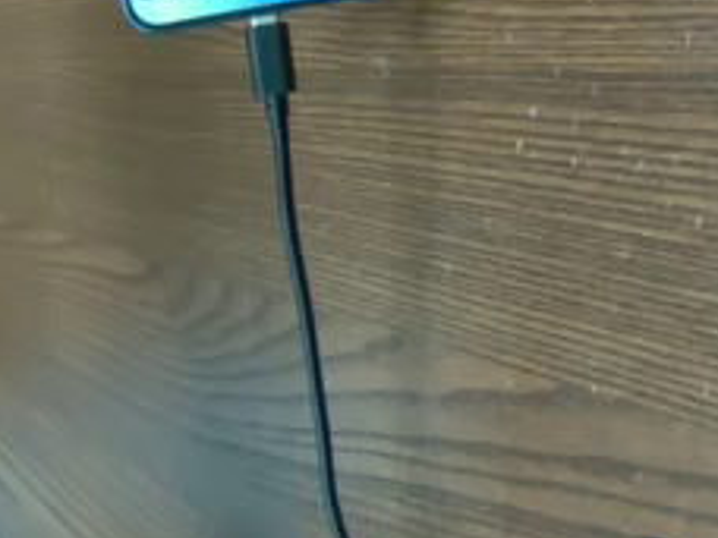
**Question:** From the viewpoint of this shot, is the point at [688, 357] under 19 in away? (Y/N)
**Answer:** Y

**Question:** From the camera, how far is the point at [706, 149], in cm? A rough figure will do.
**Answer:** About 25 cm

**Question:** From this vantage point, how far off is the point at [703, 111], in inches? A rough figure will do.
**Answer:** About 10 in

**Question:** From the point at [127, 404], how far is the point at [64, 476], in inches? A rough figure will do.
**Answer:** About 5 in

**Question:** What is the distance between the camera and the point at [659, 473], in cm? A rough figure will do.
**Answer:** About 28 cm

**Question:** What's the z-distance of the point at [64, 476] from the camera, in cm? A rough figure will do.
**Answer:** About 64 cm

